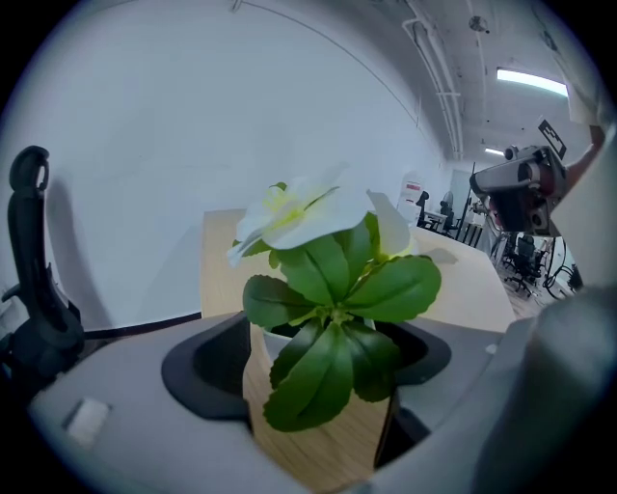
Operator: Depth reading at the spot at (311,250)?
A. 0.1 feet B. 0.2 feet
Robot: B. 0.2 feet
Operator: So how far away from us is the spot at (384,156) in this picture?
A. 0.9 feet B. 4.2 feet C. 1.5 feet D. 2.5 feet
Robot: B. 4.2 feet
Operator: Give me the depth of the spot at (432,186).
A. 19.8 feet B. 9.3 feet
Robot: B. 9.3 feet
Operator: Give me the depth of the spot at (281,136).
A. 9.1 feet B. 4.6 feet C. 18.1 feet D. 2.3 feet
Robot: D. 2.3 feet
Operator: Say whether the spot at (417,140) sits closer to the lens than the spot at (417,169) does.
A. No B. Yes
Robot: B. Yes
Operator: How far away does the spot at (440,236) sit from the point where this was shot?
A. 2.1 feet B. 1.1 feet
Robot: A. 2.1 feet
